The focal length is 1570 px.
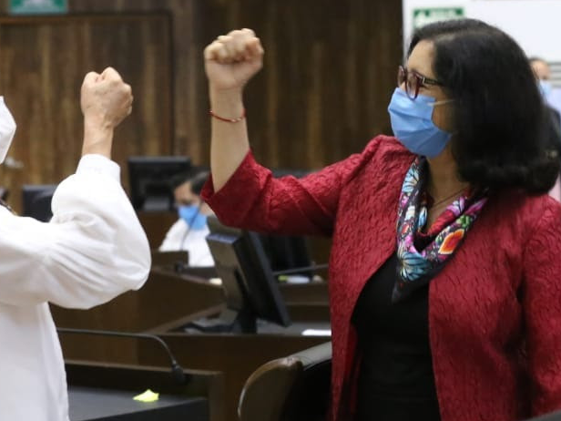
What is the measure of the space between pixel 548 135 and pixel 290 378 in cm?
50

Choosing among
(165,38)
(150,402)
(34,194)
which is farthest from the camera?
(165,38)

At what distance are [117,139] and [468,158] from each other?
34.1 ft

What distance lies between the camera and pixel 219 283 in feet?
18.4

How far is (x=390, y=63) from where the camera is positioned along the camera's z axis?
479 inches

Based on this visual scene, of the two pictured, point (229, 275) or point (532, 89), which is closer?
point (532, 89)

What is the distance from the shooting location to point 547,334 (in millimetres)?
2043

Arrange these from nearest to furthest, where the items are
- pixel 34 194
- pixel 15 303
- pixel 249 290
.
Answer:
1. pixel 15 303
2. pixel 249 290
3. pixel 34 194

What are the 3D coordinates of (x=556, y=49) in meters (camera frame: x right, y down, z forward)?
(1.62, -0.94, 9.21)

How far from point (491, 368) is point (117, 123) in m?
0.63

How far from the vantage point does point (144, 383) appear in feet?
10.6

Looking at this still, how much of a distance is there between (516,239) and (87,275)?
573 mm

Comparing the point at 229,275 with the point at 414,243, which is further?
the point at 229,275

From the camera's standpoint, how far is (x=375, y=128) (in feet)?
39.3

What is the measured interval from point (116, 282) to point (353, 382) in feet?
1.17

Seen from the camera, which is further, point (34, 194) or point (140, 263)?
point (34, 194)

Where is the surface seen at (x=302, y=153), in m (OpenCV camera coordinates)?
(0.18, -0.45, 12.29)

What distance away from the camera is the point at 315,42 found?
1229cm

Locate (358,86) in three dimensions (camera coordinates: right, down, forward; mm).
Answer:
(607, -969, 12210)

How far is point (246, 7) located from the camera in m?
12.4

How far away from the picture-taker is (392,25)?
12.1m

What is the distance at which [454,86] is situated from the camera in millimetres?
2099

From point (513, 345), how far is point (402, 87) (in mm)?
384
